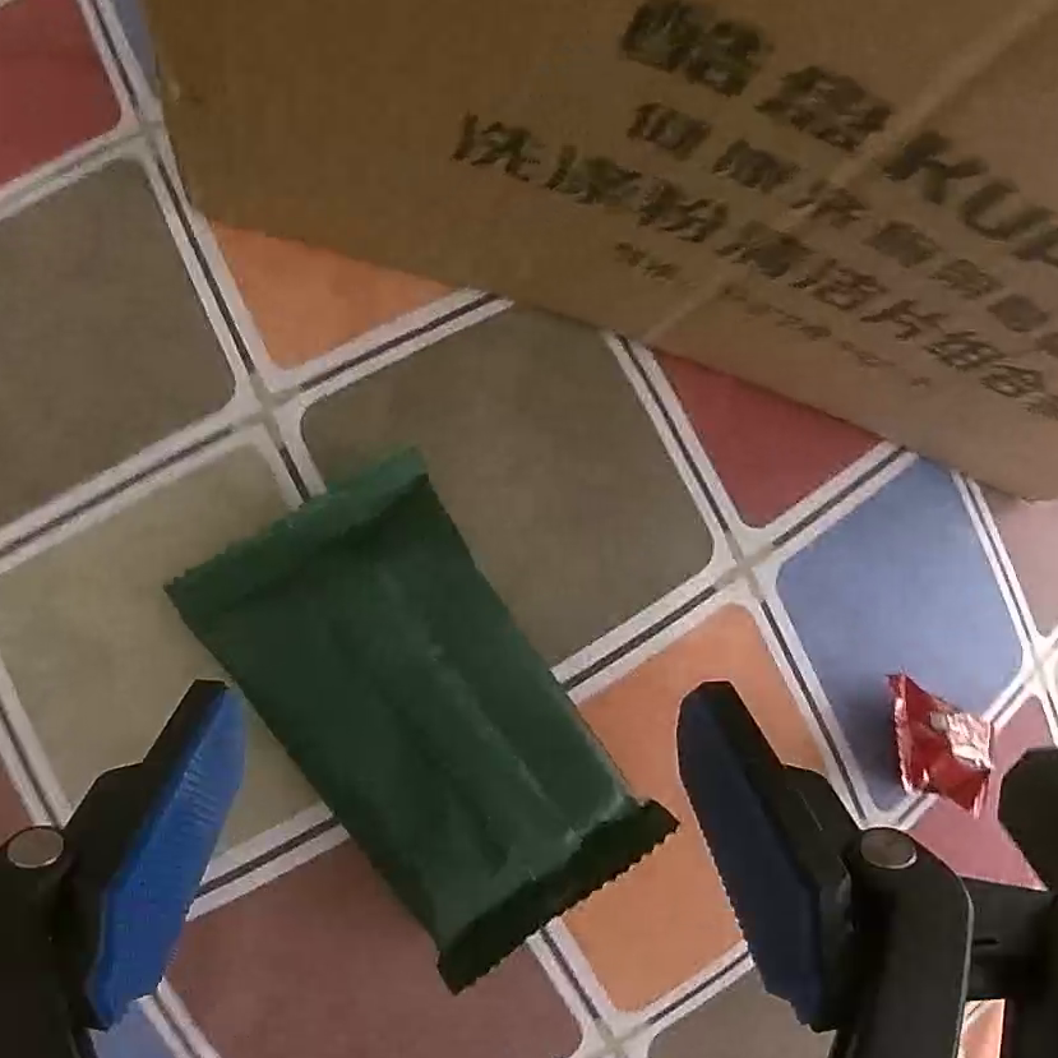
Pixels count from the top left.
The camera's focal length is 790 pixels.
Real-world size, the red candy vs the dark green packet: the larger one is the dark green packet.
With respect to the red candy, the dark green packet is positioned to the left in the frame.
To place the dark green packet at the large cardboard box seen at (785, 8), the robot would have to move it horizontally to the right in the image.
